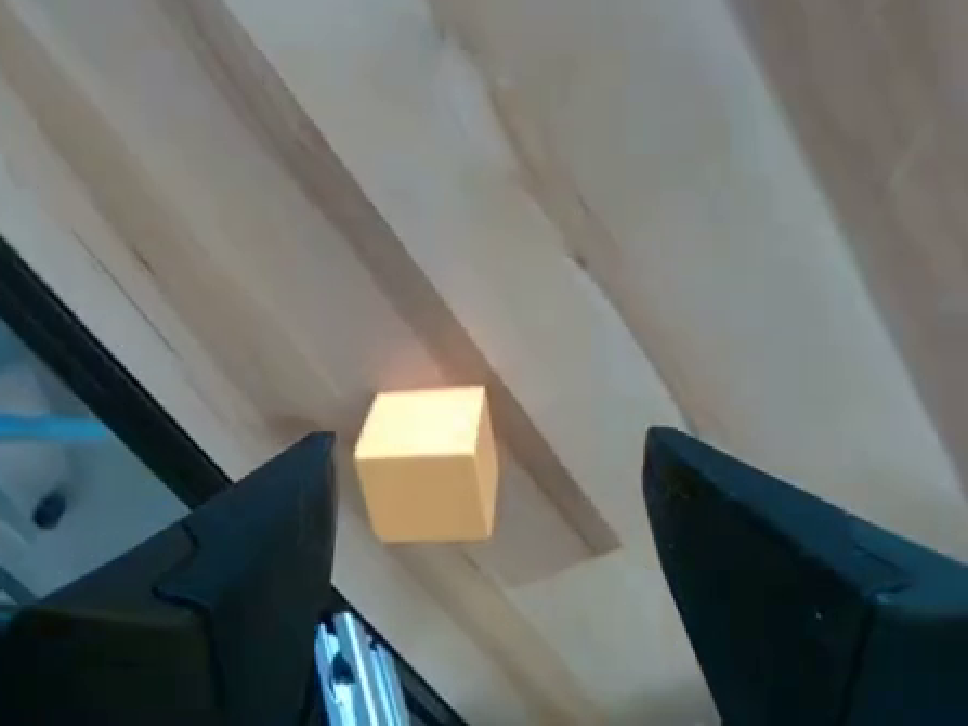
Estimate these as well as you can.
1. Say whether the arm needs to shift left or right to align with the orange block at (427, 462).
left
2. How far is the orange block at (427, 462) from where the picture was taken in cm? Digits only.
18
